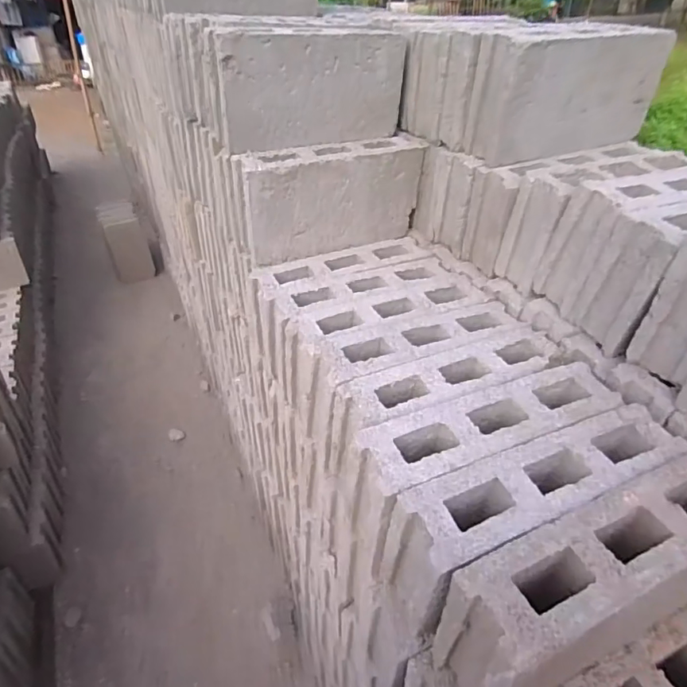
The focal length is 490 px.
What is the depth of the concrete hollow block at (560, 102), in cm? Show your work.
Endpoints: (470, 151), (674, 33)
True span ≈ 44.6 cm
Apparent span = sqrt((674 - 470)^2 + (151 - 33)^2) = 236 px
Depth = focal length * true span / apparent span = 490 * 44.6 / 236 = 92.6 cm
